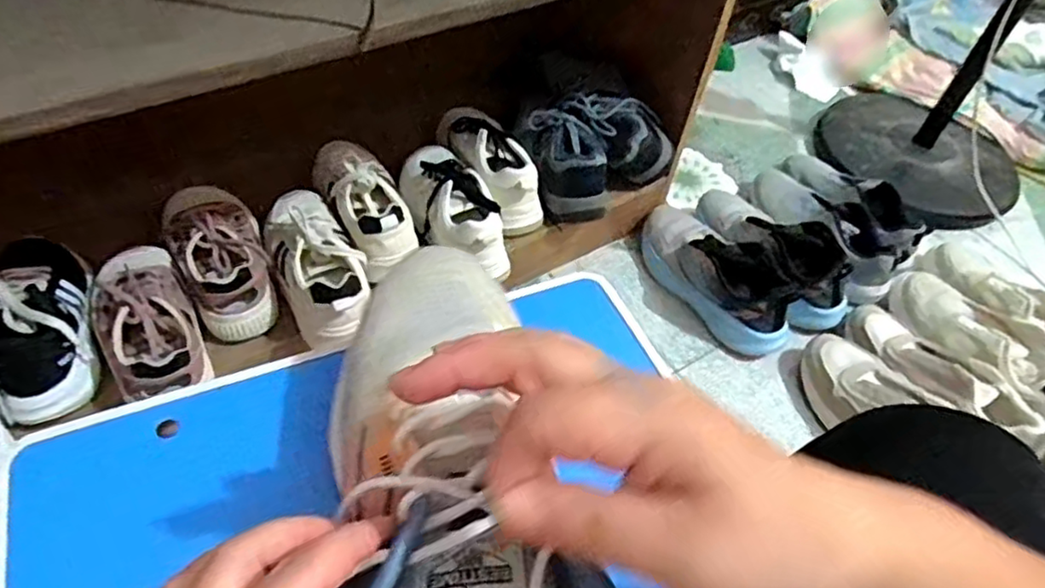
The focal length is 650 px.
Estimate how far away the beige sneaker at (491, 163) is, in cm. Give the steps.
Edges: (454, 107), (540, 227)
Real size parallel to the image plane ~ 21.3 cm
Size in pixels = sqrt((540 - 454)**2 + (227 - 107)**2) = 148 px
Distance = focal length * real size / size in pixels = 650 * 21.3 / 148 = 93.5 cm
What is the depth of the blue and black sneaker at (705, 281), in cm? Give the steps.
Edges: (648, 216), (782, 346)
Real size parallel to the image plane ~ 28.2 cm
Size in pixels = sqrt((782 - 648)**2 + (346 - 216)**2) = 187 px
Distance = focal length * real size / size in pixels = 650 * 28.2 / 187 = 98.0 cm
